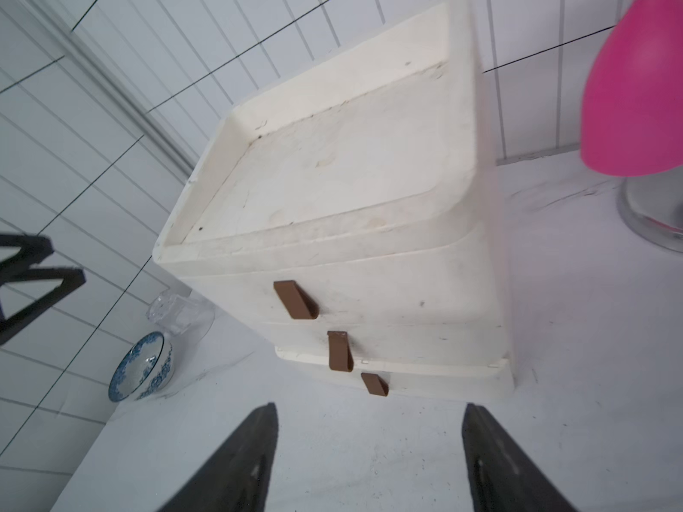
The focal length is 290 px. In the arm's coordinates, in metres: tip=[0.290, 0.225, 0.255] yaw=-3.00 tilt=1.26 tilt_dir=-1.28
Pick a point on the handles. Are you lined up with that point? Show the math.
Handles: at (341, 352)
Going straight down, the gripper lands at: (487, 506)
Offset right in the image ≈ -0.080 m
Offset up in the image ≈ 0.089 m
Image right, in the arm's axes = (cos(yaw), sin(yaw)) = (cos(-3.00), sin(-3.00)) = (-0.990, -0.141)
Image up, in the arm's axes = (-sin(yaw), cos(yaw)) = (0.141, -0.990)
Move = offset right · image right + offset up · image up = -0.080 · (-0.990, -0.141) + 0.089 · (0.141, -0.990) = (0.092, -0.077) m
New position = tip + move = (0.290, 0.225) + (0.092, -0.077) = (0.382, 0.148) m
Length of the move = √(0.092² + (-0.077)²) = 0.120 m
Lined up (within 0.02 m)? 0.120 ≥ 0.02, so no
